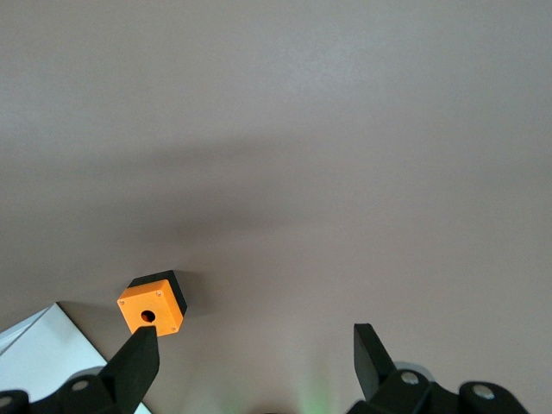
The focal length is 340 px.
Is the spot at (22, 52) more distant from the camera than 30 cm? (Y/N)

Y.

Calculate the distance from the spot at (482, 33) to the spot at (469, 322).

46.7 cm.

How much further away from here is the spot at (531, 286) than the spot at (136, 103)?

10.4 cm.

What is the depth value of the spot at (482, 33)?

44.8 cm.

How far back from the lens is the spot at (469, 322)?

59.0 cm.

How far does the spot at (490, 101) lie from the point of view of this shot?

47.5 cm.

The spot at (364, 227) is less than 26 cm from camera, true? (Y/N)

N.

So how far is the spot at (364, 227) from the spot at (22, 52)?

54.2 cm.

